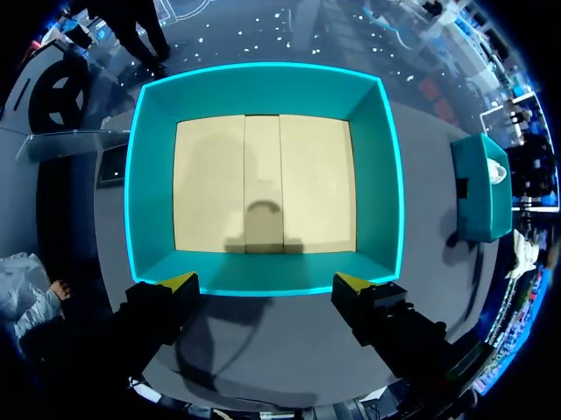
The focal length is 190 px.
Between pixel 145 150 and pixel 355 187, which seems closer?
pixel 145 150

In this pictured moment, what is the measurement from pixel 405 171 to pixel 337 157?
183 mm

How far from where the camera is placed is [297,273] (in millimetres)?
243

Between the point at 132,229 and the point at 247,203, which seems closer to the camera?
the point at 132,229

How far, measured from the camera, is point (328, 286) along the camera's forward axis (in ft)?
0.654

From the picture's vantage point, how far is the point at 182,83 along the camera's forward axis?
0.673 ft

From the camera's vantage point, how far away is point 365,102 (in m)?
0.247

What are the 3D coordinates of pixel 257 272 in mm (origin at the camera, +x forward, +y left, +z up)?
(246, 24, -87)

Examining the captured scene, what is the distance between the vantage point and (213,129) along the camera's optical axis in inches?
12.63

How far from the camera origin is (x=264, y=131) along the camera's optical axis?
12.81 inches

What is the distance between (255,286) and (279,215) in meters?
0.150

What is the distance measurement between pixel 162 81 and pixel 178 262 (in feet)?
0.942

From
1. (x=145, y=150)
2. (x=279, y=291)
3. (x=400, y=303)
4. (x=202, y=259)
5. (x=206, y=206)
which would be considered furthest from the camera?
(x=206, y=206)

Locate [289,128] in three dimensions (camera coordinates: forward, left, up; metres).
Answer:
(0.327, -0.029, 0.154)

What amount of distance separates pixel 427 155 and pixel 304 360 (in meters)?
0.612

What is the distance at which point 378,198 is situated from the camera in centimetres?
25.6

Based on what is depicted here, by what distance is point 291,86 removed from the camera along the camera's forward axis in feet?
0.785

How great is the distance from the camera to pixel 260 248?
0.328m

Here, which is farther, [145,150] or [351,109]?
[351,109]

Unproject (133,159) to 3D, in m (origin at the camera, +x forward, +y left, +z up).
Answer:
(0.196, 0.195, 0.069)

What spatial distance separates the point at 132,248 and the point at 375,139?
38.9cm

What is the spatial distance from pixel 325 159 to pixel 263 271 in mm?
228

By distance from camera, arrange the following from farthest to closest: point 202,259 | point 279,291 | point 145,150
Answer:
point 202,259 → point 145,150 → point 279,291
